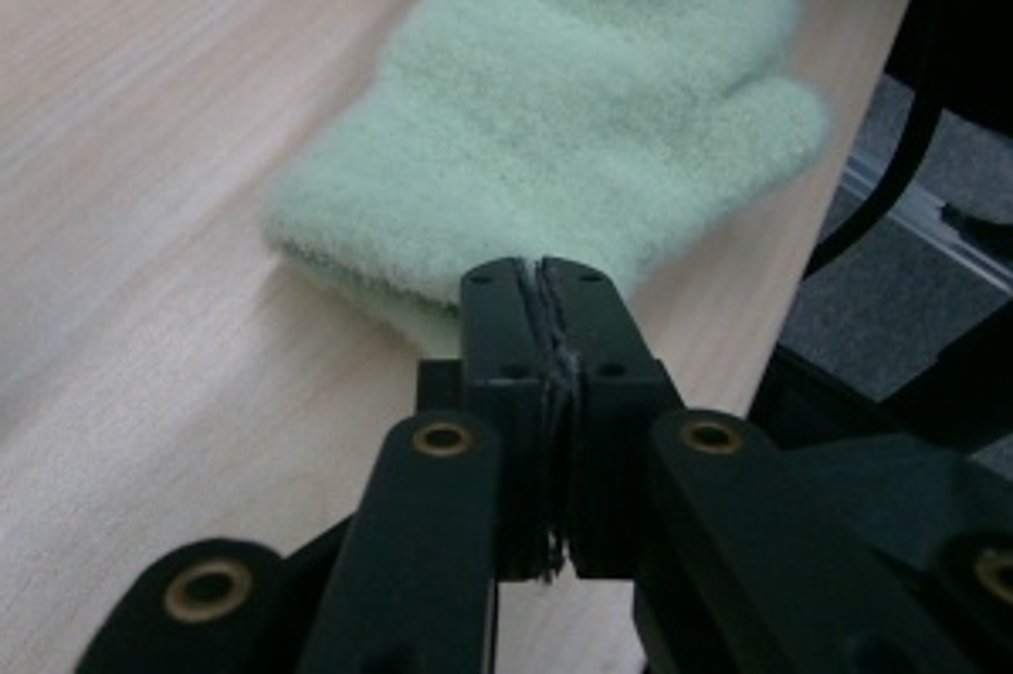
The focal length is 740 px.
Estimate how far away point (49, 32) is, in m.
0.15
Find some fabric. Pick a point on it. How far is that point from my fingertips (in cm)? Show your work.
Where the fingertips would meet: at (533, 316), depth ≈ 11.4 cm
Fabric: at (577, 116), depth ≈ 14.1 cm
Forward = object depth − fingertip depth = 14.1 − 11.4 = 2.7 cm
Right of the fingertips ≈ 1.1 cm
Down from the fingertips ≈ -3.7 cm
Straight-line distance = √(forward² + right² + down²) = √(2.7² + 1.1² + (-3.7)²) = 4.7 cm
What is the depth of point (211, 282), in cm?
13.3
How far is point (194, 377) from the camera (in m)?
0.12
